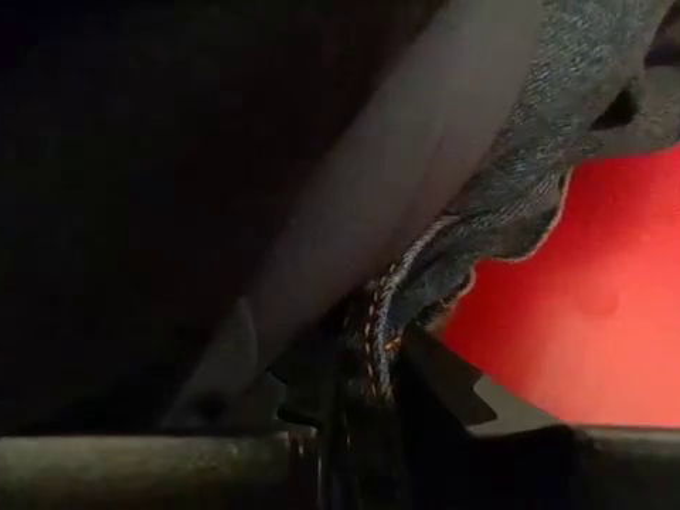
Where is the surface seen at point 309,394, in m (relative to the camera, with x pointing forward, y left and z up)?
(0.067, 0.005, -0.021)

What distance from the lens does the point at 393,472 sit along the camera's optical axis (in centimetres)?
7.8

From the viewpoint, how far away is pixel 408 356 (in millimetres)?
83

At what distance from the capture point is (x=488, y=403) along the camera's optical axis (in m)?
0.07

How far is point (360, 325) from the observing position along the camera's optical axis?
0.08 metres

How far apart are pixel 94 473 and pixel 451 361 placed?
2.36 inches

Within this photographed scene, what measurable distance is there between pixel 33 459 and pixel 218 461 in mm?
14

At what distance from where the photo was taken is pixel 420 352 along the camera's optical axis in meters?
0.08

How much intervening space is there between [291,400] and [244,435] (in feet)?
0.10

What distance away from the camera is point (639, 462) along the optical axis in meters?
0.04

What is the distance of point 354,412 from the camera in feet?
0.26

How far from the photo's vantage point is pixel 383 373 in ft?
0.26

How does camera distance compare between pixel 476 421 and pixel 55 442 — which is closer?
pixel 55 442

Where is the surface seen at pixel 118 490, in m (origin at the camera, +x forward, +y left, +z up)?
(0.034, 0.017, -0.018)

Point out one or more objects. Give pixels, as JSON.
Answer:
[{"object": "jeans", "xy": [384, 319]}]
